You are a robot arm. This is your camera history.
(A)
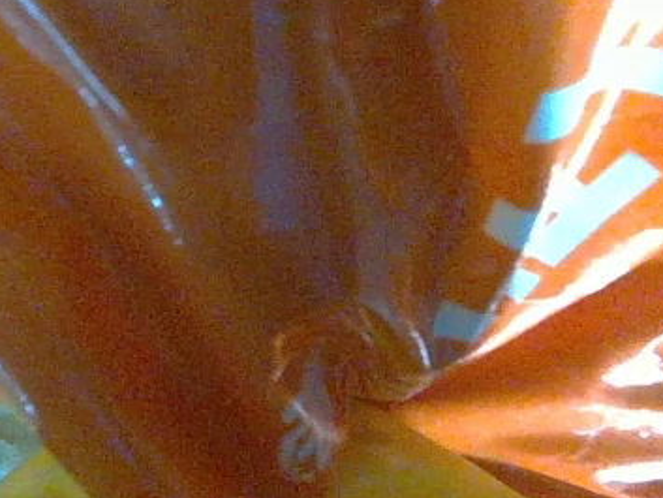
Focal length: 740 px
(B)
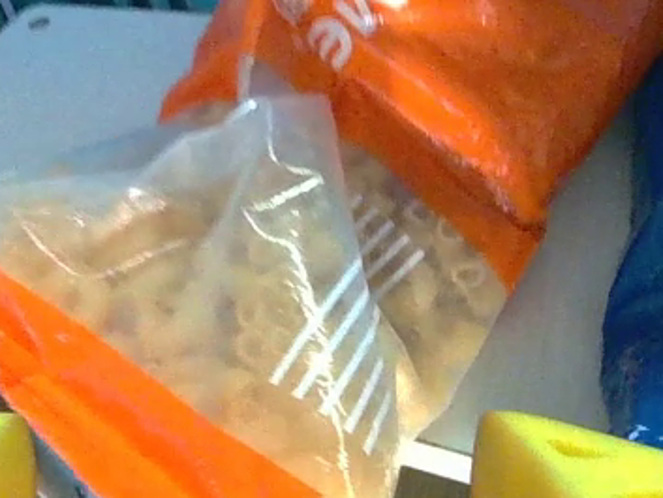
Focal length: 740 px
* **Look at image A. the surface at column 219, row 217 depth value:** 4.2in
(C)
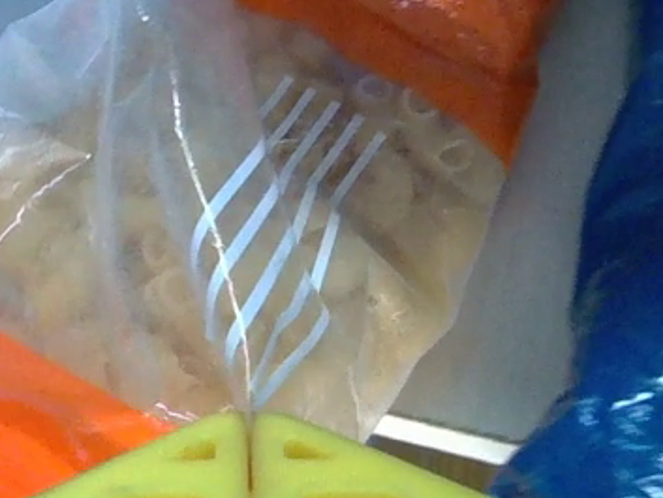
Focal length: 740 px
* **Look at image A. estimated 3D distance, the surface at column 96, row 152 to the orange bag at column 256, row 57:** 1.1in
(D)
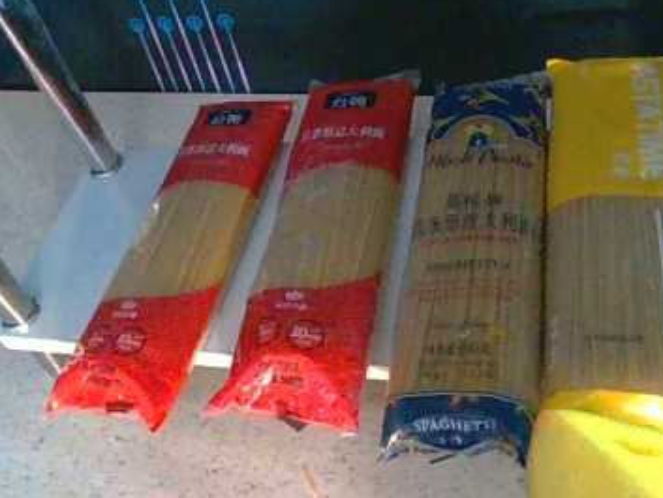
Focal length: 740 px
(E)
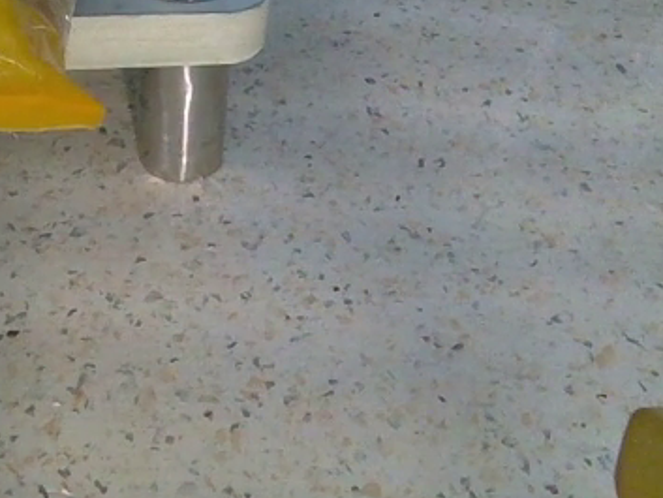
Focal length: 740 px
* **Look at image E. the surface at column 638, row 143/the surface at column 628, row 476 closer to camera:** The surface at column 628, row 476
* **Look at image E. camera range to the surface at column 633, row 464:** 3.9in
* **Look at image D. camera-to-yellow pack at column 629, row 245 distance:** 16.4in
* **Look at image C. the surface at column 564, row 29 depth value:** 7.8in
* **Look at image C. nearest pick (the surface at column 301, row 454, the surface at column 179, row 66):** The surface at column 301, row 454
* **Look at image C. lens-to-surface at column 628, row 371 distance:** 4.4in
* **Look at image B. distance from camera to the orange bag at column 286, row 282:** 7.2in
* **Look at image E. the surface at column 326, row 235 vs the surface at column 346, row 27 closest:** The surface at column 326, row 235
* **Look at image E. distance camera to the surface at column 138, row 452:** 6.5in
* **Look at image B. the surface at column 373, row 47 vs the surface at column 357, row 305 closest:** The surface at column 357, row 305
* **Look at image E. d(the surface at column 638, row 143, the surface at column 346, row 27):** 4.3in
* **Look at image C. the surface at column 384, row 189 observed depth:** 6.1in
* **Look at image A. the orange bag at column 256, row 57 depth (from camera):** 4.1in
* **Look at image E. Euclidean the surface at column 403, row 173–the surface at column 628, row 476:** 5.6in
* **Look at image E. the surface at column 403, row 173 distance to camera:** 9.1in
